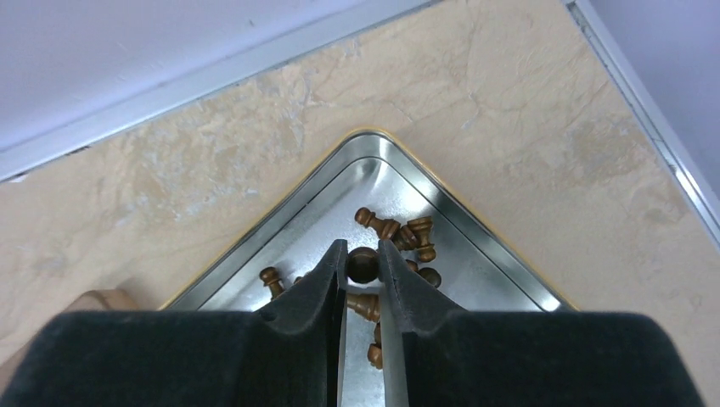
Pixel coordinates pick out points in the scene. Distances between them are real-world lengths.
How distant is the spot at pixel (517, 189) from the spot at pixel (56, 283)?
12.2 in
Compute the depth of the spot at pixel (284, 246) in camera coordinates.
9.3 in
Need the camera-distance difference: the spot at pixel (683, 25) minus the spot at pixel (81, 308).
1.6 in
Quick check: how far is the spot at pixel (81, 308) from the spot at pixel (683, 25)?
16.8 in
